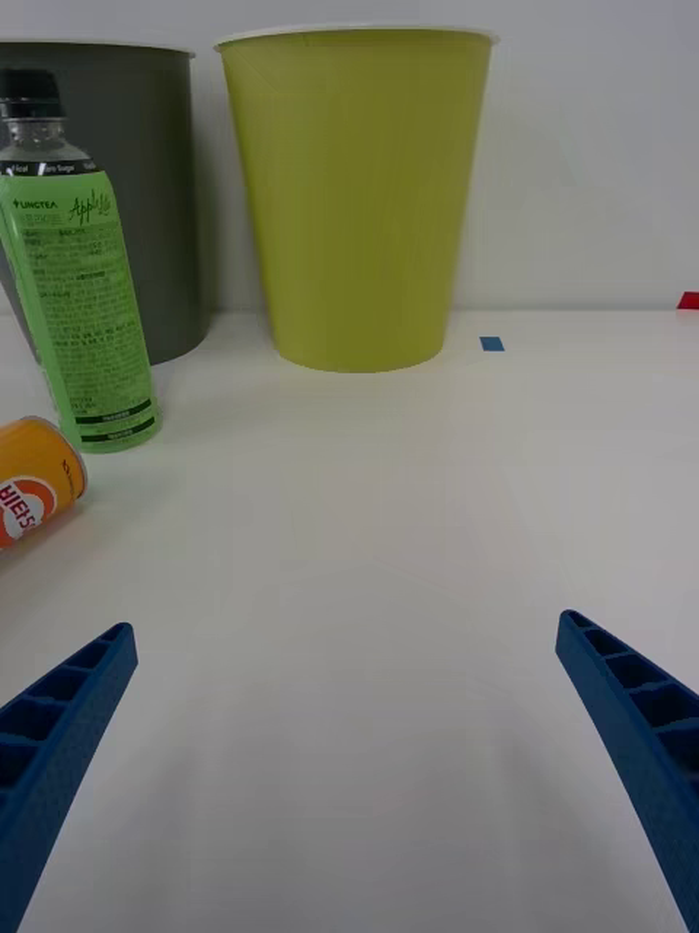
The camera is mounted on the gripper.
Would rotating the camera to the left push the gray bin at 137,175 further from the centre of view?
No
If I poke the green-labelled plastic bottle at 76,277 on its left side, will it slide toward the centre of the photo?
Yes
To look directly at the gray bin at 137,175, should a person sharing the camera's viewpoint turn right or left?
Left
